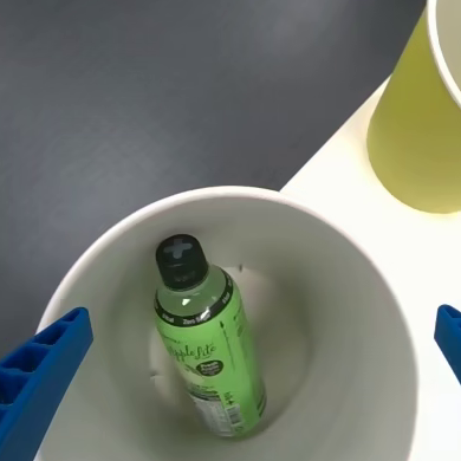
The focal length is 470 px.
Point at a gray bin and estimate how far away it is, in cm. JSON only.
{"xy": [339, 423], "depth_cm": 33.3}
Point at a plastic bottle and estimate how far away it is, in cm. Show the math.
Position in the image: (207, 351)
Endpoints: (166, 347), (248, 326)
Size in the image = sqrt((248 - 166)^2 + (347 - 326)^2) = 85 px
Actual size: about 6.1 cm
Distance from the camera = focal length * actual size / size in the image = 470 * 6.1 / 85 = 33.7 cm
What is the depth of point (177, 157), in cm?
130.0
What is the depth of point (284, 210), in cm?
27.8
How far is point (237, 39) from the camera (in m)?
1.423
